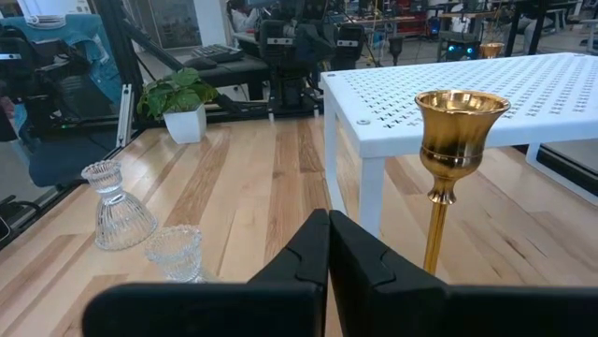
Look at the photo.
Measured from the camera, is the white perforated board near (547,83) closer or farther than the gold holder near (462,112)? Farther
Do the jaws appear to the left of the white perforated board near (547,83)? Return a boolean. True
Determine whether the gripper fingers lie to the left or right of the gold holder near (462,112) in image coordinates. Left
